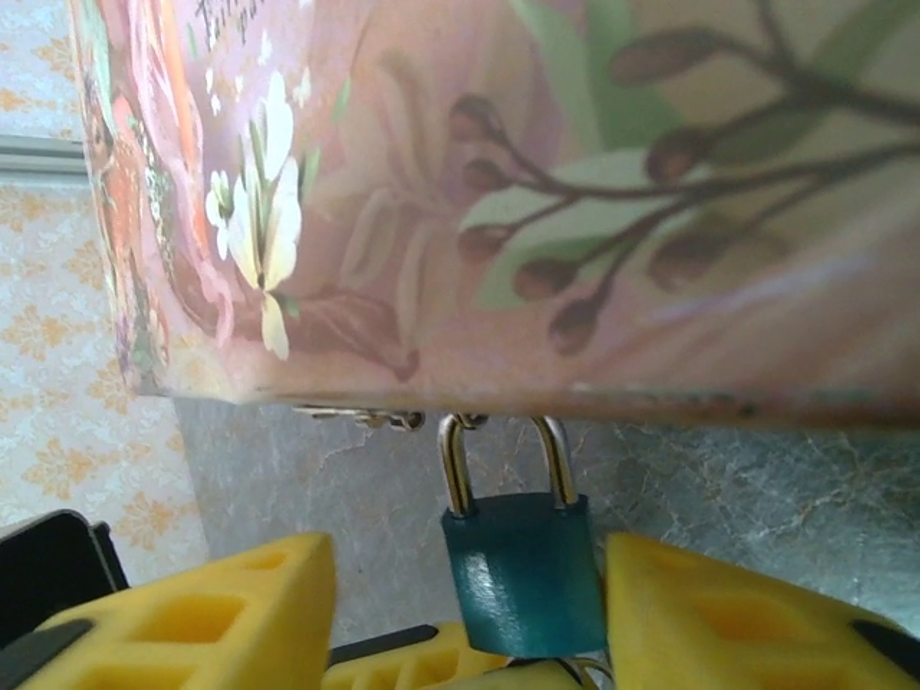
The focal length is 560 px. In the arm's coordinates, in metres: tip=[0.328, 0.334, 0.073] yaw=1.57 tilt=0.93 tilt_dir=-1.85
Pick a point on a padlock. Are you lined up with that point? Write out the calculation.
Padlock: pixel (519, 546)
Where the gripper would land, going straight down: (482, 545)
Error right in the picture: about 0.005 m
Error up in the picture: about 0.001 m
Picture right, in the arm's axes = (cos(yaw), sin(yaw)) = (cos(1.57), sin(1.57)) = (0.001, 1.000)
Picture up, in the arm's axes = (-sin(yaw), cos(yaw)) = (-1.000, 0.001)
Move = error right * picture right + error up * picture up = 0.005 * (0.001, 1.000) + 0.001 * (-1.000, 0.001) = (-0.001, 0.005) m
Target = tip + move = (0.328, 0.334) + (-0.001, 0.005) = (0.327, 0.339) m
Length of the move = sqrt((-0.001)^2 + 0.005^2) = 0.005 m
Lined up (within 0.02 m)? 0.005 < 0.02, so yes
